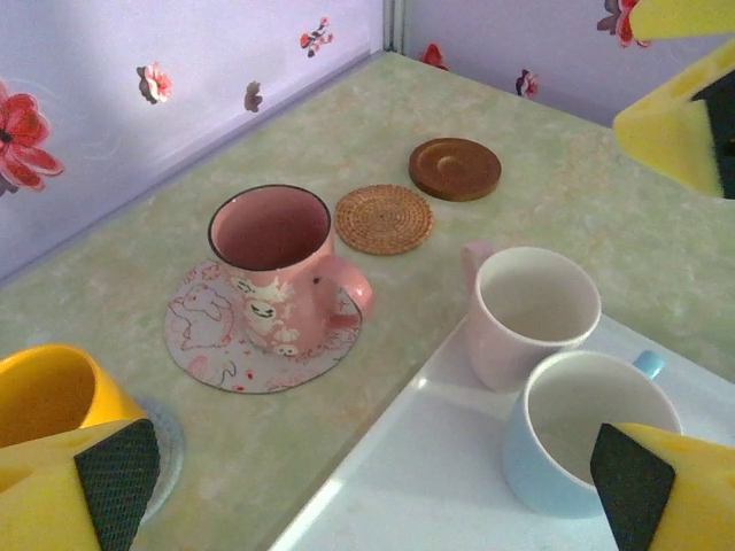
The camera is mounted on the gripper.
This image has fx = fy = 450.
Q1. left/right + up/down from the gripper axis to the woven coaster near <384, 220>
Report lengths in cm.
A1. 0.9 cm to the right, 11.4 cm down

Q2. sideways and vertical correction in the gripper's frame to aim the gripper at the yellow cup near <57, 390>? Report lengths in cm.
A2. 20.9 cm to the left, 13.9 cm down

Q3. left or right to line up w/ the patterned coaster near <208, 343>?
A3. left

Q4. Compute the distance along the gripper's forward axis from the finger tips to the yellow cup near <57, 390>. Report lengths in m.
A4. 0.149 m

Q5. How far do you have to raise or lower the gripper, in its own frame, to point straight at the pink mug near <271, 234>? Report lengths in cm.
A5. 7.8 cm down

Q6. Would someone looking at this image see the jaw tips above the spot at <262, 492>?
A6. yes

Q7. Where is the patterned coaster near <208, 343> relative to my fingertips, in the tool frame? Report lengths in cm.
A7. 14.6 cm to the left, 17.3 cm down, 24.4 cm forward

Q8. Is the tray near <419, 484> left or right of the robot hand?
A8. right

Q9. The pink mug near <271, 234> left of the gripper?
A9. yes

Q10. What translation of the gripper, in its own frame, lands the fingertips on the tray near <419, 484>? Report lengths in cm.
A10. 3.3 cm to the right, 21.3 cm down, 13.8 cm forward

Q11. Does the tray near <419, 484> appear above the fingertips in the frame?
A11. no

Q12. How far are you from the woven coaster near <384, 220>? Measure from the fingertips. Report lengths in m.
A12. 0.402 m

